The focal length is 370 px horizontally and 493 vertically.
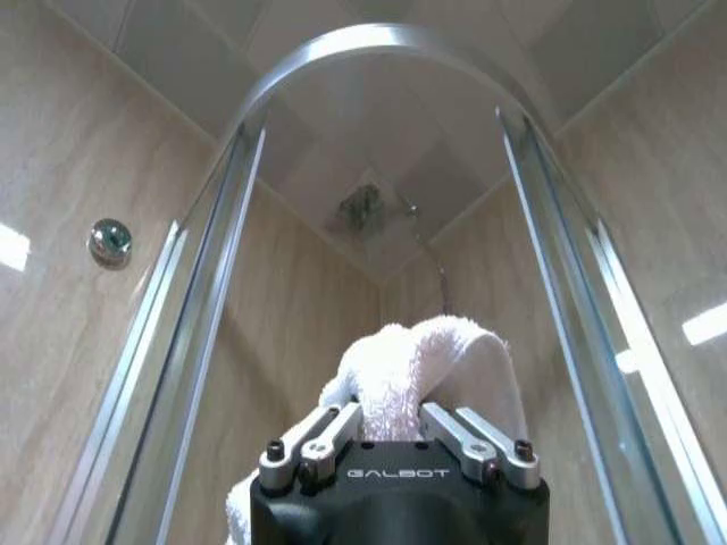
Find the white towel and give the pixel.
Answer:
(414, 368)

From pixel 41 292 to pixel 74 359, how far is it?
14.5 cm

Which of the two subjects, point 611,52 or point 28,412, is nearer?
point 28,412

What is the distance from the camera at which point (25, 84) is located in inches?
40.23

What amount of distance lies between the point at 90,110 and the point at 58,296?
49.0 centimetres

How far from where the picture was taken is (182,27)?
46.73 inches

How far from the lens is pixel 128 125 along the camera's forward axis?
47.24 inches

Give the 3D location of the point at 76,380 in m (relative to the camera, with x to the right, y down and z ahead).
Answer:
(-0.681, 0.176, 0.860)

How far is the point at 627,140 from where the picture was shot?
117.6 cm

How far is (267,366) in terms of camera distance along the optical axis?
125.8cm

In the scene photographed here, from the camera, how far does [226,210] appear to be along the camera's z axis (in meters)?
0.771

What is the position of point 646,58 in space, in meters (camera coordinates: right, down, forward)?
(0.934, -0.555, 1.207)

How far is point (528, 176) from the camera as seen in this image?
72.5 centimetres

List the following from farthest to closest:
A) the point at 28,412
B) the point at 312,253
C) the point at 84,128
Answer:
the point at 312,253 > the point at 84,128 > the point at 28,412

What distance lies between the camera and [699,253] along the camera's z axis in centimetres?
94.0

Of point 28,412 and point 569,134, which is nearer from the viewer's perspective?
point 28,412

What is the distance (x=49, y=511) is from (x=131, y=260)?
497 mm

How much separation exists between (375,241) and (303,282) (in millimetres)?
388
